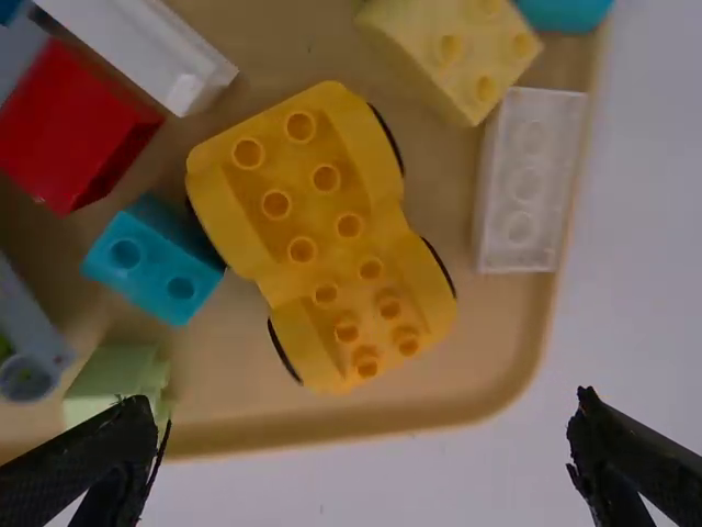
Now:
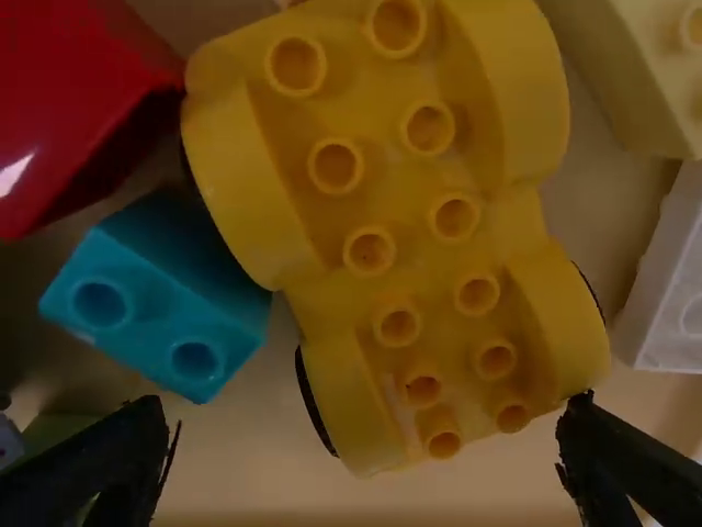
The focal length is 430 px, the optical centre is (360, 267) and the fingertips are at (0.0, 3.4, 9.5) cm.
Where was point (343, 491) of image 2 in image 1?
[309, 400]
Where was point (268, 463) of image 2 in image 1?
[252, 383]
